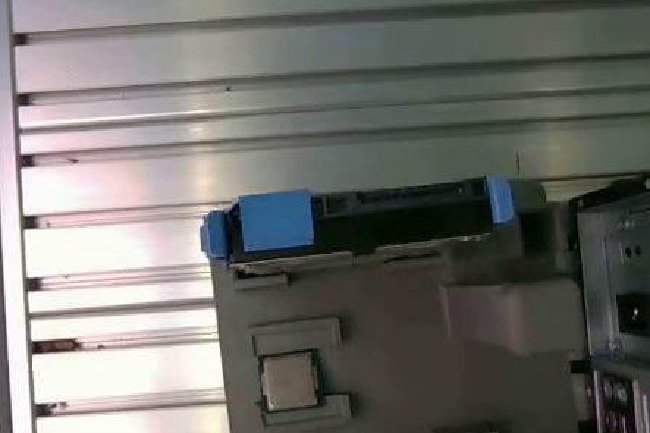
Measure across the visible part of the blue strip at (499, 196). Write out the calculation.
Actual size ≈ 1.7 cm
Opposite edges: (496, 176), (505, 222)
Apparent size = √((505 - 496)² + (222 - 176)²) = 47 px
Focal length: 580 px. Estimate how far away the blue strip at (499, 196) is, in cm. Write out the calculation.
Depth = focal length × actual size / apparent size = 580 × 1.7 / 47 = 21.0 cm
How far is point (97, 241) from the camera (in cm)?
37.2
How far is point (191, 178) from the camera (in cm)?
37.6
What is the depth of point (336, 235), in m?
0.22
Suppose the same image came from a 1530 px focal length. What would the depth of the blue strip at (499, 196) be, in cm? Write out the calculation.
Depth = focal length × actual size / apparent size = 1530 × 1.7 / 47 = 55.3 cm
